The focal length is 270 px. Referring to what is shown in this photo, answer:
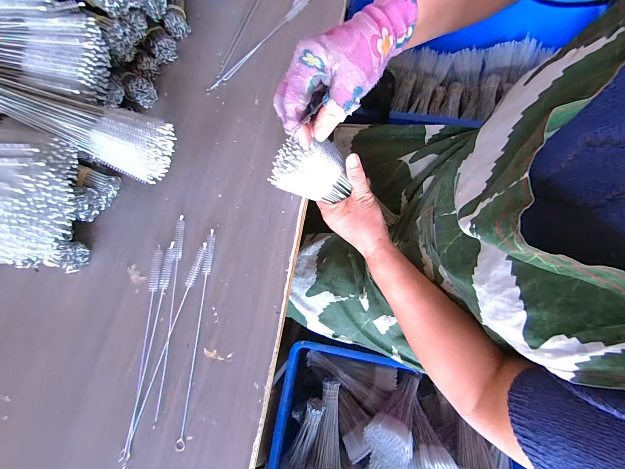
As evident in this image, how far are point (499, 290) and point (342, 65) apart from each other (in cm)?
22.6

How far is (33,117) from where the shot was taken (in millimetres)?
264

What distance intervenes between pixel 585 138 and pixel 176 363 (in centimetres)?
40.8

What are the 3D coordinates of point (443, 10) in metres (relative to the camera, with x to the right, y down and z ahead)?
(0.123, -0.210, 0.250)

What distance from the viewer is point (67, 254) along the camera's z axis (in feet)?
1.03

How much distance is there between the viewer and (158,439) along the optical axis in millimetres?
276

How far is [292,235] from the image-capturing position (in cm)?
33.6

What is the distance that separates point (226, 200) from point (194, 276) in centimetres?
10.5

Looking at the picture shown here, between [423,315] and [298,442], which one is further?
[298,442]

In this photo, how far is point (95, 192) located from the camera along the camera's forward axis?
0.32 m

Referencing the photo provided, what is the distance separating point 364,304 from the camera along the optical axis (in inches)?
14.75

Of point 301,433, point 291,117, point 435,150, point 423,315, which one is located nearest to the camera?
point 291,117

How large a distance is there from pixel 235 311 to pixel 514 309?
268 millimetres

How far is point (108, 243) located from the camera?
1.125 feet

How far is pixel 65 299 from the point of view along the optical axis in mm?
328

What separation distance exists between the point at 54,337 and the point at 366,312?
0.39 metres

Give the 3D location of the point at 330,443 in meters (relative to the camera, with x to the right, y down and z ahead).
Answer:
(0.044, 0.510, 0.650)

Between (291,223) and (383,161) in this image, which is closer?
(291,223)

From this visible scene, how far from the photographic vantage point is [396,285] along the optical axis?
298 millimetres

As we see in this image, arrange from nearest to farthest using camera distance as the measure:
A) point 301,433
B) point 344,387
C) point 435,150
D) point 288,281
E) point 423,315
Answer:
1. point 423,315
2. point 288,281
3. point 435,150
4. point 301,433
5. point 344,387

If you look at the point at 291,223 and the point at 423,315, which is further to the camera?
the point at 291,223

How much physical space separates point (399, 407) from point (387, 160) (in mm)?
601

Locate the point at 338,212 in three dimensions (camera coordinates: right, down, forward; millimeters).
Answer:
(33, -28, 335)
